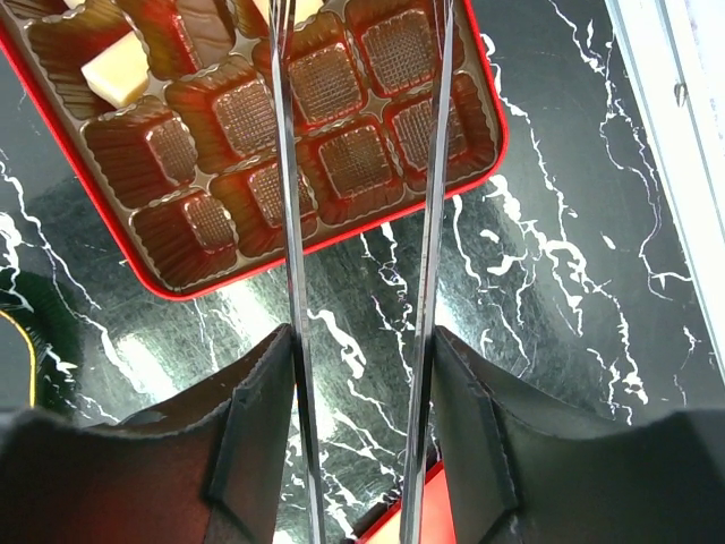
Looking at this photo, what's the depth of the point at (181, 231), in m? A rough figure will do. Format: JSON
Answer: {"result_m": 0.25}
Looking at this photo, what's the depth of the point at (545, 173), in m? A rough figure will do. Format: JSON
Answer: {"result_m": 0.25}
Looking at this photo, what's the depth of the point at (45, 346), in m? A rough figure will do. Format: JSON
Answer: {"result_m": 0.29}
